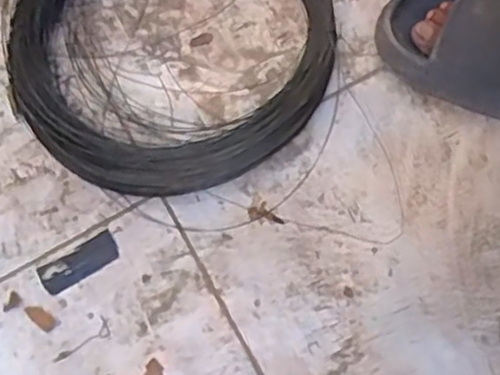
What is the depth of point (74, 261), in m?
0.581
